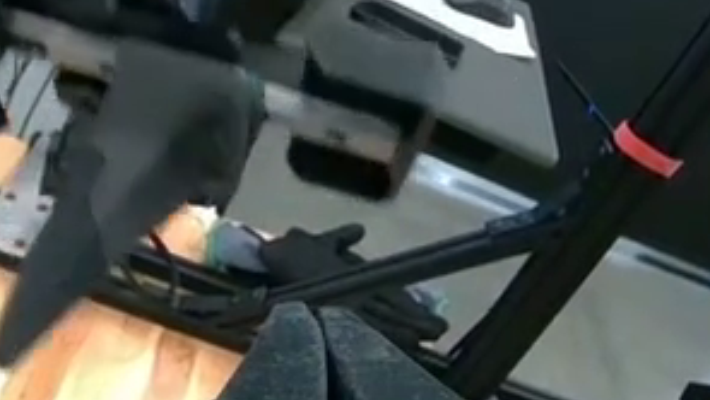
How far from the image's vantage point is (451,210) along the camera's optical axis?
2.761 m

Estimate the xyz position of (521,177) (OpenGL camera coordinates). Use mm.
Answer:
(193, 27, -961)

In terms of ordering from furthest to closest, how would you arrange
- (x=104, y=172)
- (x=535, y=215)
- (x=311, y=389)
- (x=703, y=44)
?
(x=535, y=215)
(x=703, y=44)
(x=104, y=172)
(x=311, y=389)

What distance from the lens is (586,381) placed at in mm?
2298

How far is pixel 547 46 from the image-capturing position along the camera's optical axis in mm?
2570

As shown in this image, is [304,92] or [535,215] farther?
[535,215]

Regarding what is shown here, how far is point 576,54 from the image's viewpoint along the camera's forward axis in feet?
8.481

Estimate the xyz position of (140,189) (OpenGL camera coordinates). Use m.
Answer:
(-0.049, 0.002, -0.172)

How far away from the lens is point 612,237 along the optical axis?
0.602 metres

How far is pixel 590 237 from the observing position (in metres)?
0.601

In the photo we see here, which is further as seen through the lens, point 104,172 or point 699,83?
point 699,83

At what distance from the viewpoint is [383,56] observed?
7.22 inches

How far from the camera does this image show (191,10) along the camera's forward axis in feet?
0.630

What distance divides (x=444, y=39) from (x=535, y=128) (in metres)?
0.190

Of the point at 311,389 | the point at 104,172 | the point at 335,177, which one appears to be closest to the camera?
the point at 311,389

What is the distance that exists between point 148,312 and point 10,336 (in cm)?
51.7

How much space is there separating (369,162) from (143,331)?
0.491 m

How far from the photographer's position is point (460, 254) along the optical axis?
61.7 centimetres

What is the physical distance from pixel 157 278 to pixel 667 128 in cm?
42.4

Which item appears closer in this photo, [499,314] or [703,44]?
[703,44]

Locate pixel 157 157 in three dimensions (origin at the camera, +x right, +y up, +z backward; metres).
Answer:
(-0.045, 0.009, -0.172)

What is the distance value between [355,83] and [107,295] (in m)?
0.526

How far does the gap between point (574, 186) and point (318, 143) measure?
1.381 ft
